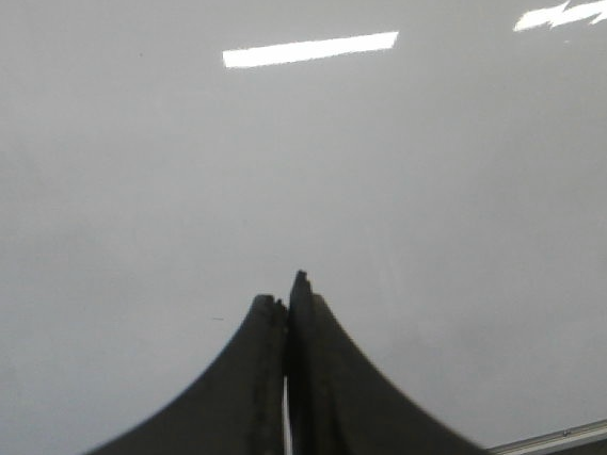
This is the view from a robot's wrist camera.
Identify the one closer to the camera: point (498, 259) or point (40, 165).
point (40, 165)
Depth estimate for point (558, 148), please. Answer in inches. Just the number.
15.2
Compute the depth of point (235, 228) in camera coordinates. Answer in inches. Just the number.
13.9
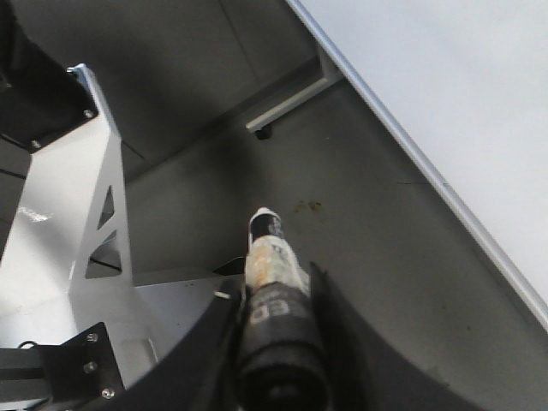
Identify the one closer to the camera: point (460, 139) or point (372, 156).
point (460, 139)
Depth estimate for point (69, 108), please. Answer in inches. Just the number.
18.4
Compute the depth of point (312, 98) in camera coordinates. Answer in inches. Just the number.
50.2
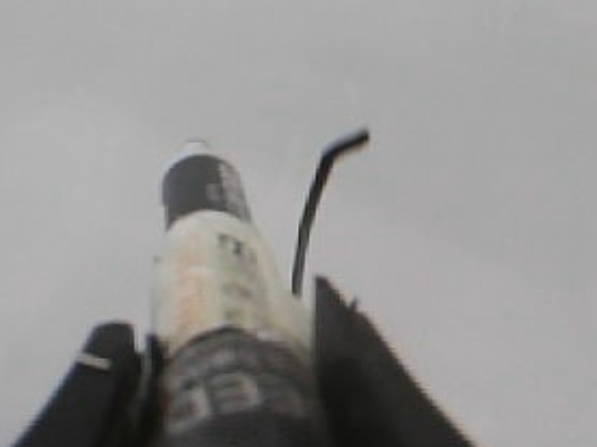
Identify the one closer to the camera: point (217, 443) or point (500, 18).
point (217, 443)
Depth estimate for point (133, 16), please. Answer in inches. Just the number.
12.3
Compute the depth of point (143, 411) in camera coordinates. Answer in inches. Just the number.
3.7
